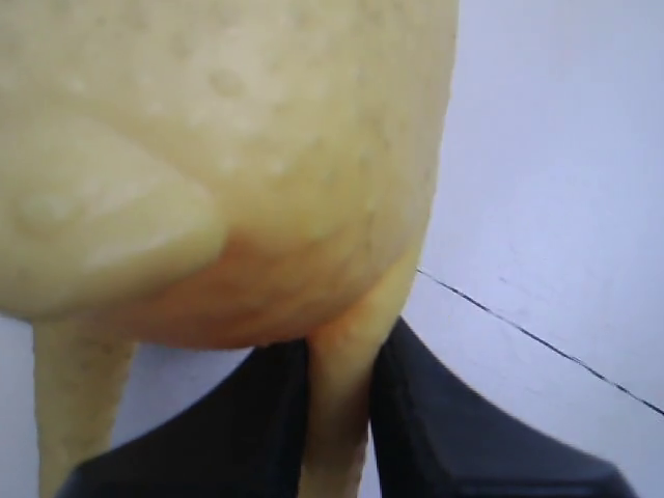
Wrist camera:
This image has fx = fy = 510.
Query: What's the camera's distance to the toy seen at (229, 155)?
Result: 56mm
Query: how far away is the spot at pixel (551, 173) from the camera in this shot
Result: 265mm
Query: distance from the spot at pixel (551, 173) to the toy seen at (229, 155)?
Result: 244mm
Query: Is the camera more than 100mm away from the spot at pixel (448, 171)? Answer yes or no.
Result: yes
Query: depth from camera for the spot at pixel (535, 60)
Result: 278mm
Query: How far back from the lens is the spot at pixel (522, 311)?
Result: 251mm
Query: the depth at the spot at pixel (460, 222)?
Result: 263mm
